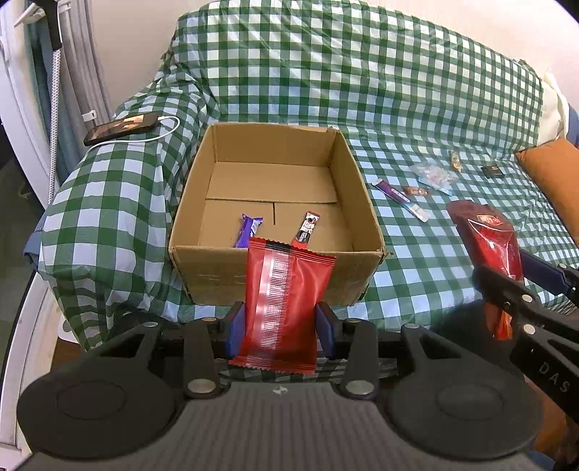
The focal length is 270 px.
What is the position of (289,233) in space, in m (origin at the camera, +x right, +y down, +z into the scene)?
(0.013, -0.014, 0.480)

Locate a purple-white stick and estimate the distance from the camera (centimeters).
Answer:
(399, 199), 59.7 centimeters

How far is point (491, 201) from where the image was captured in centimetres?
63.2

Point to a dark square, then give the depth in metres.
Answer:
(492, 170), 0.725 metres

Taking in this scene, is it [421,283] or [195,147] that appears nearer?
[421,283]

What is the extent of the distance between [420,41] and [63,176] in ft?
4.314

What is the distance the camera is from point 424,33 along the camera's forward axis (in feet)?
1.887

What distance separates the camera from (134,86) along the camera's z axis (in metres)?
0.830

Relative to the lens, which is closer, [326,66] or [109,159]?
[109,159]

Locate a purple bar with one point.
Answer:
(248, 232)

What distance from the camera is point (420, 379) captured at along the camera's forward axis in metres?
0.057

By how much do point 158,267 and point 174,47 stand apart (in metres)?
0.649

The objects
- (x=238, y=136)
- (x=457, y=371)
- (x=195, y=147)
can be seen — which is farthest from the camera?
(x=195, y=147)

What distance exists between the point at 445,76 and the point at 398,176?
0.454 meters

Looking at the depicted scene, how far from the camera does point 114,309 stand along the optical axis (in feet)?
1.056

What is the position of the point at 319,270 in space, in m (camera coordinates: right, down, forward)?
(0.023, 0.018, 0.163)

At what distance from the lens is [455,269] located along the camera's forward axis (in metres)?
0.468

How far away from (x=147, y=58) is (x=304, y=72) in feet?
2.009

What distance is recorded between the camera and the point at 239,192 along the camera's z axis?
53.7 centimetres

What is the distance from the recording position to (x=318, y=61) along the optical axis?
656mm

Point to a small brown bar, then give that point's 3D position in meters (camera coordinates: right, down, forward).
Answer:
[416,190], at (0.349, -0.132, 0.629)

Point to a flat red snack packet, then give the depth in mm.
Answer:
(286, 304), 154 mm

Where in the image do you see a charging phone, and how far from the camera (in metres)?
(121,128), 0.433 metres
